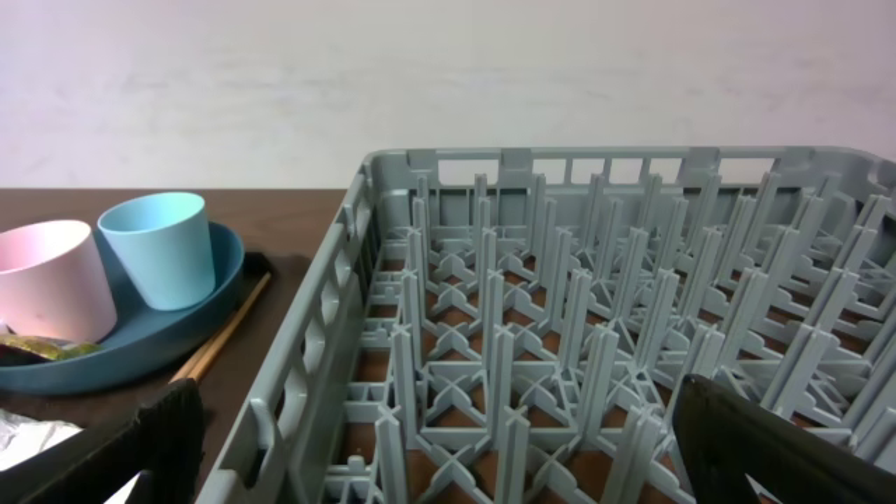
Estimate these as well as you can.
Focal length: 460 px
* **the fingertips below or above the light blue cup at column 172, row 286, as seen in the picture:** below
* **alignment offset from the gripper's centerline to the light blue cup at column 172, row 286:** 22 centimetres left / 11 centimetres down
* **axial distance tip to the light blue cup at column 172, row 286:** 25 centimetres
